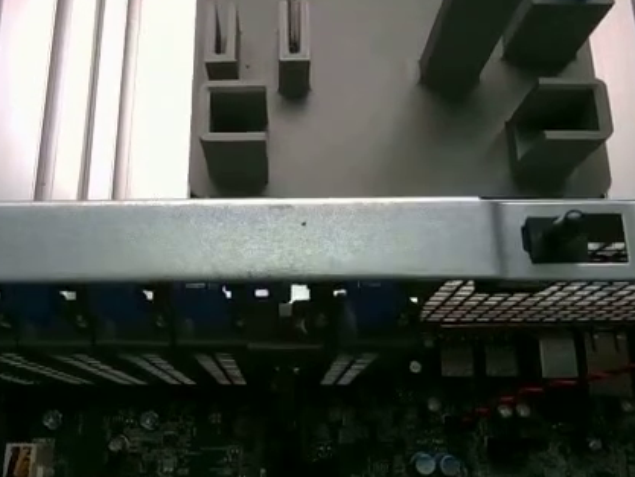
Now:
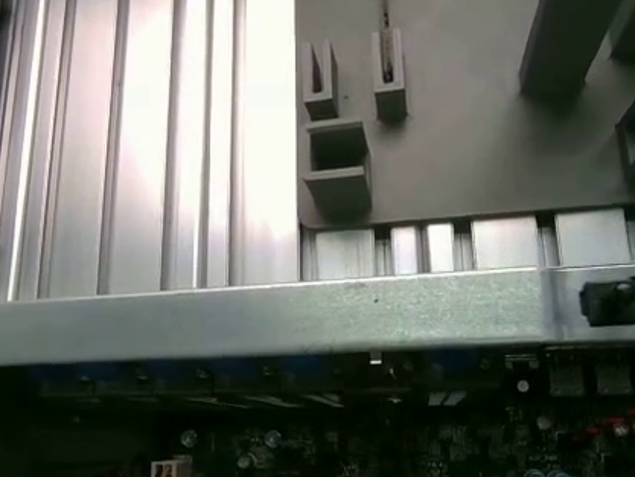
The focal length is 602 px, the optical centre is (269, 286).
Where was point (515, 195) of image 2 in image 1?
[410, 181]
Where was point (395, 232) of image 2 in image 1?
hidden
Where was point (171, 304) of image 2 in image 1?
[56, 215]
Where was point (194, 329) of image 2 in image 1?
[81, 248]
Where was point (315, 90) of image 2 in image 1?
[217, 52]
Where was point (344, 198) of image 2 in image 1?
[241, 168]
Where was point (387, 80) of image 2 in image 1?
[293, 50]
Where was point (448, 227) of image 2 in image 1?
hidden
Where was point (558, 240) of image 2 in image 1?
hidden
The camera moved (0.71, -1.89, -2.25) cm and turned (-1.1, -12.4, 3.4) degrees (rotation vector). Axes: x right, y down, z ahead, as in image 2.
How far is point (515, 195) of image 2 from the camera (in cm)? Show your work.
In image 1: (410, 181)
Lens distortion: small
Without the rotation = (410, 181) rotated by (1.1, 12.4, -3.4) degrees = (550, 147)
Parallax in y = 147 - 195 = -48 px
Pixels from centre = 147 - 286 = -139 px
Depth = (focal length × move down - pixels from centre × move ahead) / parallax = (602 × (-1.89) - (-139) × (-2.25)) / (-48) = (-1137.78 - 312.75) / (-48) = -1450.53 / (-48) = 30.2 cm
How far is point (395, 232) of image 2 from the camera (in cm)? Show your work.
In image 1: hidden, so can't triangulate
Depth by eye ≈ 31.8 cm
